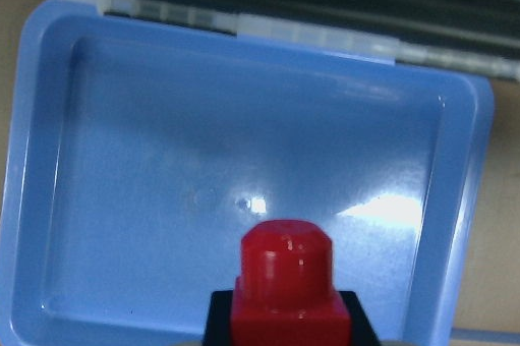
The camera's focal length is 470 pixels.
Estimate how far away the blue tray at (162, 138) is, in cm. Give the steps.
Actual span ≈ 33.5 cm
Opposite edges: (6, 175), (463, 258)
Apparent span = √((463 − 6)² + (258 − 175)²) = 464 px
Distance from the camera = focal length × actual span ÷ apparent span = 470 × 33.5 ÷ 464 = 33.9 cm
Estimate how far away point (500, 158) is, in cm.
37.2
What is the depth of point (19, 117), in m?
0.324
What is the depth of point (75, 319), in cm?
36.3
